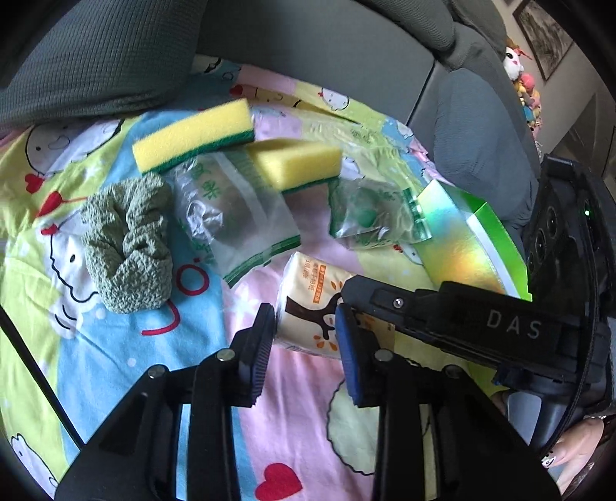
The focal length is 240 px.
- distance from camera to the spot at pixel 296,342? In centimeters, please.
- The spot at pixel 296,342 sits about 11.0 cm away.
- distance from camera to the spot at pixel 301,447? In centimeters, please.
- The spot at pixel 301,447 sits about 9.9 cm away.
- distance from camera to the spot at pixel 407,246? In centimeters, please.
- The spot at pixel 407,246 sits about 24.1 cm away.
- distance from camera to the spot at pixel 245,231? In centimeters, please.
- The spot at pixel 245,231 sits about 12.8 cm away.
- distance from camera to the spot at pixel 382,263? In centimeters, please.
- The spot at pixel 382,263 sits about 21.2 cm away.
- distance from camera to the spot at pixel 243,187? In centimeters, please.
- The spot at pixel 243,187 sits about 13.2 cm away.
